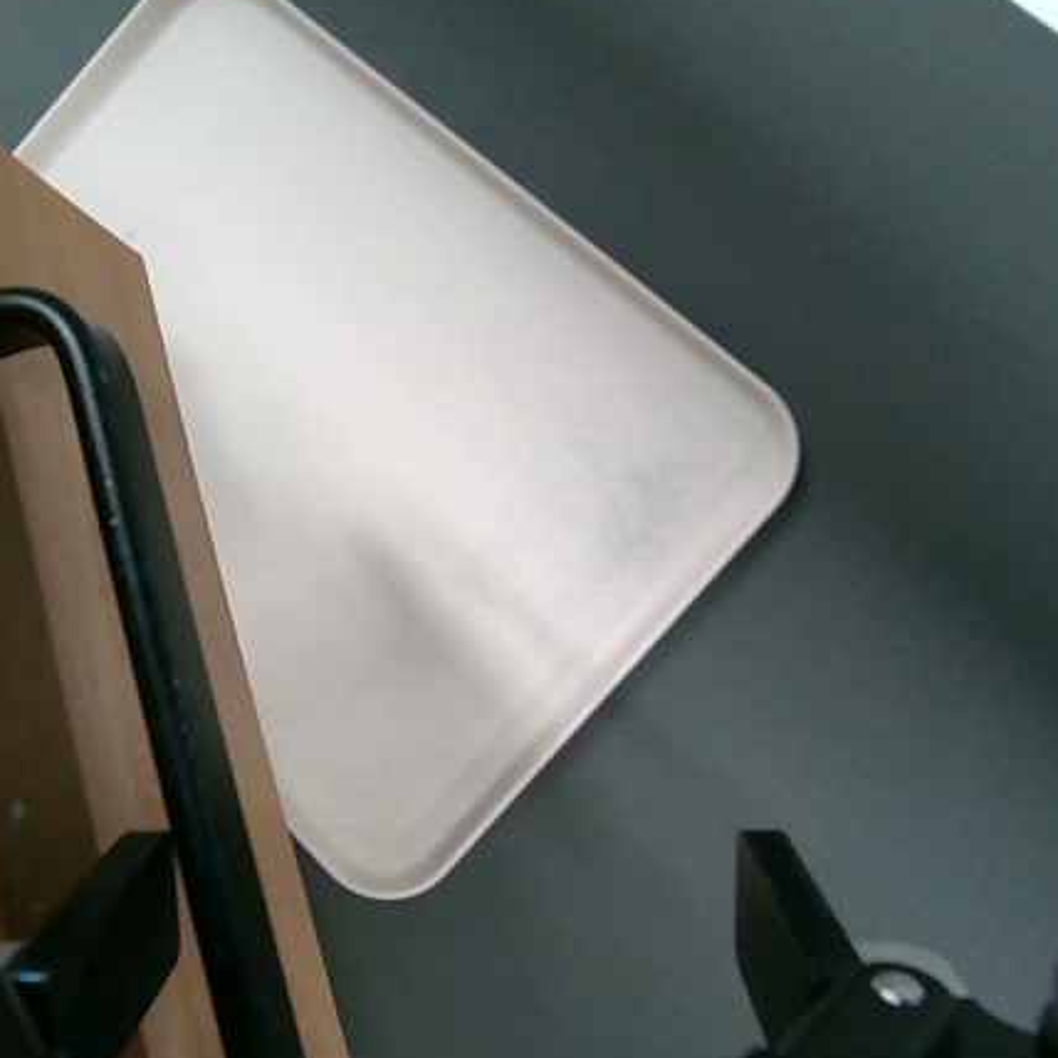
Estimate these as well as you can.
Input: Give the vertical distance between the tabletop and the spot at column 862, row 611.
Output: Its height is 0 mm.
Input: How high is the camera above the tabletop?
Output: It's 403 mm up.
